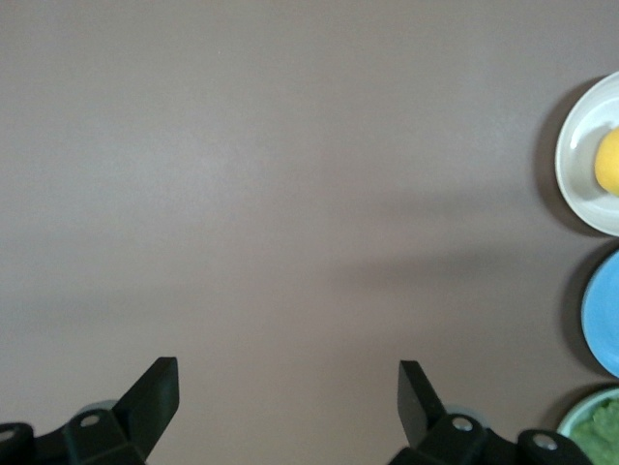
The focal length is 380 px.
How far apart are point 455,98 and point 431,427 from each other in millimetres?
430

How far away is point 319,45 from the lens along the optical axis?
44.4 cm

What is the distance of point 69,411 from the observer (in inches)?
20.13

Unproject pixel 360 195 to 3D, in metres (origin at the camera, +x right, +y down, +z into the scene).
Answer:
(0.059, -0.052, 0.468)

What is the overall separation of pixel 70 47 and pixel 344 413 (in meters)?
0.577

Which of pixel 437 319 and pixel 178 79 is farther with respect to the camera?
pixel 437 319

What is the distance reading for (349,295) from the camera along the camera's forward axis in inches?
19.11

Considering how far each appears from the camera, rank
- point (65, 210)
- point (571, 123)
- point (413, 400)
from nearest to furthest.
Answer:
1. point (413, 400)
2. point (571, 123)
3. point (65, 210)

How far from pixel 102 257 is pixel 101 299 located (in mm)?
57

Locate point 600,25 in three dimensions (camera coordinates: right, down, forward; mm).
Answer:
(338, -248, 439)

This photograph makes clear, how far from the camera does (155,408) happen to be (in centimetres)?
13.0

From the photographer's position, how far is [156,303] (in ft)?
1.603

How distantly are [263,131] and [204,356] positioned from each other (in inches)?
11.96

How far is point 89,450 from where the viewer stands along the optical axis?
96mm

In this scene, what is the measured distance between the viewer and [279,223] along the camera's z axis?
0.473 m

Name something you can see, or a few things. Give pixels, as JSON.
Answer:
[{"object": "lemon", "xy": [608, 163]}]

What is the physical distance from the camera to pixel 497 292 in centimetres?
48.4

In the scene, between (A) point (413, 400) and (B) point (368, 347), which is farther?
(B) point (368, 347)
